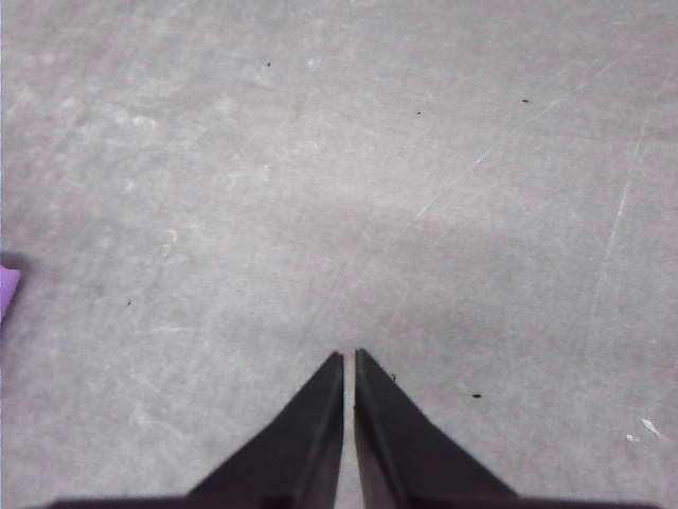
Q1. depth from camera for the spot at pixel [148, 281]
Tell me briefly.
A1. Roughly 0.353m.

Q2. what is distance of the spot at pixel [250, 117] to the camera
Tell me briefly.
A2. I'd say 0.411m.

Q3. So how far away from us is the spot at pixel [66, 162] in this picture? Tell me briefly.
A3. 0.402m or so.

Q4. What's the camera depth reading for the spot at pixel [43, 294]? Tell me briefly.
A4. I'd say 0.353m.

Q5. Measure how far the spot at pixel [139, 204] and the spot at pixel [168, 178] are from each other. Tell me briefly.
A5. Estimated: 0.031m.

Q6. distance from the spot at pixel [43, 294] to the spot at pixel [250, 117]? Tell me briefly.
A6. Best guess: 0.210m.

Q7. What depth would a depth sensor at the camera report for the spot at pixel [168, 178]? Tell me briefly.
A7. 0.389m or so.

